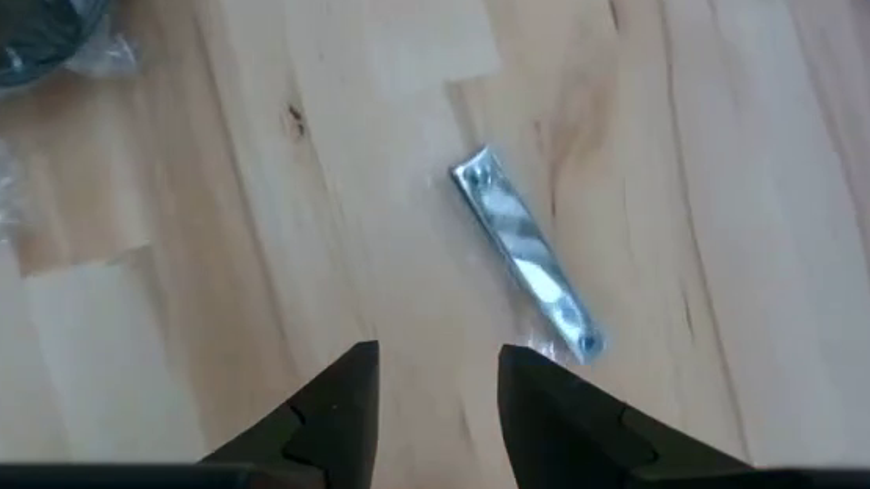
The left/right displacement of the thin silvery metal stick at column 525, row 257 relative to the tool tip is 35 mm to the right.
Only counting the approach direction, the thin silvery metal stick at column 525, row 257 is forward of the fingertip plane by 70 mm.
